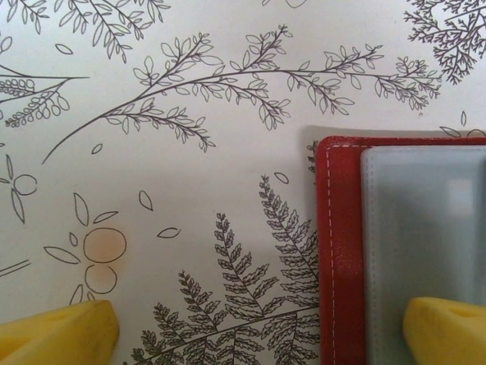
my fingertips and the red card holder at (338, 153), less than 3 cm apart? No.
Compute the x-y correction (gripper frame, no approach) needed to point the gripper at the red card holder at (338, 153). 2.0 cm right and 4.1 cm up.
